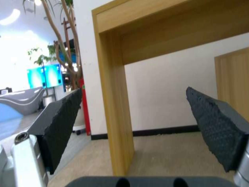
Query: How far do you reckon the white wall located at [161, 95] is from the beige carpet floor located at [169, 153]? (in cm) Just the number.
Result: 41.5
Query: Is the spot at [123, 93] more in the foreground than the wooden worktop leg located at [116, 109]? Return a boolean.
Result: false
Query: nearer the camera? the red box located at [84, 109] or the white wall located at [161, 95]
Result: white wall
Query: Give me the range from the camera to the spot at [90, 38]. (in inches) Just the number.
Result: 52.3
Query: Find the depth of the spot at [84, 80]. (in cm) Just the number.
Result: 140.2
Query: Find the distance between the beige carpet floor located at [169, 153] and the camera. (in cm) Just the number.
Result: 89.7
